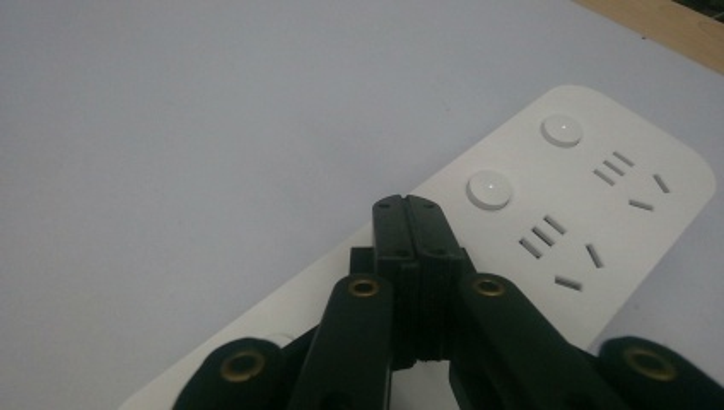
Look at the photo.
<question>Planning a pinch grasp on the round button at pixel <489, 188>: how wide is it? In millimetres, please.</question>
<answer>15 mm</answer>
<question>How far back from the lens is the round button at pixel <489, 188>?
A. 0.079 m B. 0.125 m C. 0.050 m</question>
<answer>B.</answer>
